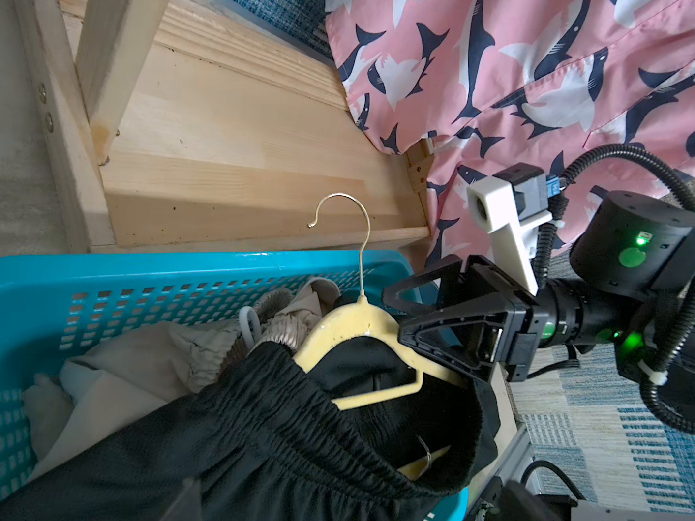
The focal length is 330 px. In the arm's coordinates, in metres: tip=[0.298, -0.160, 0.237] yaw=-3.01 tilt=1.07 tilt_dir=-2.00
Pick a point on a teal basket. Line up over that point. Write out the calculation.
Teal basket: pixel (18, 312)
Going straight down, the gripper lands at: (211, 449)
Error right in the image ≈ -0.085 m
Error up in the image ≈ 0.055 m
Image right, in the arm's axes = (cos(yaw), sin(yaw)) = (cos(-3.01), sin(-3.01)) = (-0.991, -0.131)
Image up, in the arm's axes = (-sin(yaw), cos(yaw)) = (0.131, -0.991)
Move = error right × image right + error up × image up = -0.085 × (-0.991, -0.131) + 0.055 × (0.131, -0.991) = (0.091, -0.043) m
Goal = tip + move = (0.298, -0.160) + (0.091, -0.043) = (0.389, -0.203) m
Length of the move = √(0.091² + (-0.043)²) = 0.101 m
Lined up before the move (within 0.02 m)? 0.101 ≥ 0.02, so no
